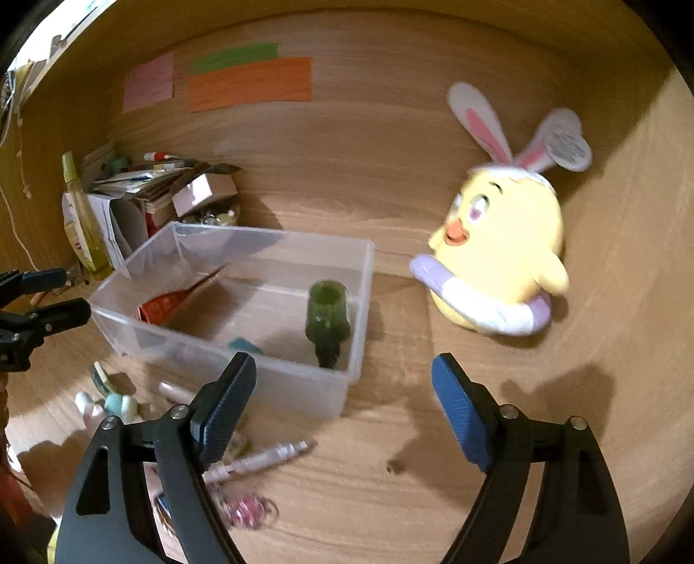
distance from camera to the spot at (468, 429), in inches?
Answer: 2.8 in.
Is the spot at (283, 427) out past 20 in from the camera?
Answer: No.
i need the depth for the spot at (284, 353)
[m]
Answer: 0.248 m.
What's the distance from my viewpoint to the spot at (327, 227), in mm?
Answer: 391 mm.
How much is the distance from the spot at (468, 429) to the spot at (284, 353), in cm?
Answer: 20.2 cm.
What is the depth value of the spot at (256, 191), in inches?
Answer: 14.8 in.
